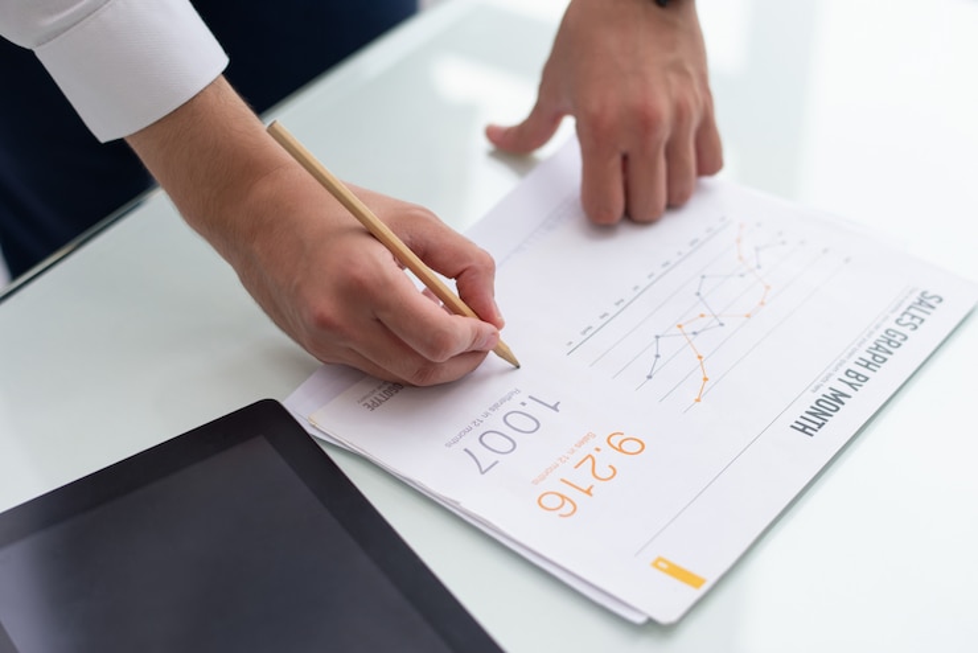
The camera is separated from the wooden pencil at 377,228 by 64.6 cm.
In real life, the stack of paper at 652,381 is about 28.9 cm long.
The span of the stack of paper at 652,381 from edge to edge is 19.8 cm.
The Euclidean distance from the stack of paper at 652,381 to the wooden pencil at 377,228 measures 13.5 cm.
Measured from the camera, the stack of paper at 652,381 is 65.4 cm away.
